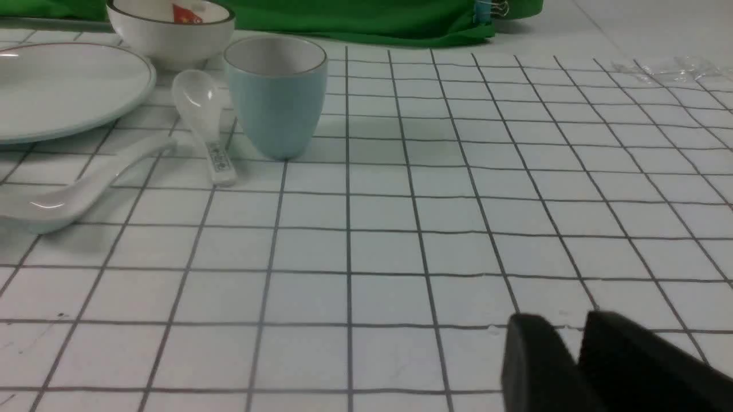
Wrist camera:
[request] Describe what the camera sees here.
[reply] A white surface with a grid of dark lines holds some tableware, mostly gathered at the upper left. There is a plate, a bowl, a cup and two spoons, with green fabric behind them. Dark gripper fingers show at the lower right.
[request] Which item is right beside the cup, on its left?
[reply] A small white spoon
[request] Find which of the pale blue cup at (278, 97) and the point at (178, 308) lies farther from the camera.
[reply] pale blue cup at (278, 97)
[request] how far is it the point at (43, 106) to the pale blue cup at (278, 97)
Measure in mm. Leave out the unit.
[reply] 226
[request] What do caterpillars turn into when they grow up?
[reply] Caterpillars turn into butterflies or moths.
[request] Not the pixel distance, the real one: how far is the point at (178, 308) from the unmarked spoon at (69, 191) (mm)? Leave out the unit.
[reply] 144
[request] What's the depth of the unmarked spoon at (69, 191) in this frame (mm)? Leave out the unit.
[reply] 362
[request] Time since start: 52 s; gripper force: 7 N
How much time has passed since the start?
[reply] 52 s
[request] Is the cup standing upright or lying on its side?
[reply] The cup is standing upright.
